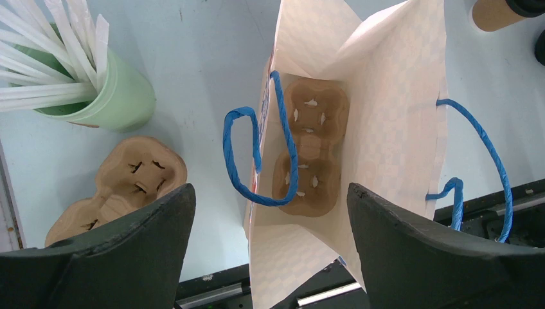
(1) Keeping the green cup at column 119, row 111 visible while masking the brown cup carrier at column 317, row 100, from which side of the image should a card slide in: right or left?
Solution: right
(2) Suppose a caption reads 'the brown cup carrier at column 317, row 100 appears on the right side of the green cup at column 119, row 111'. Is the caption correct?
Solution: yes
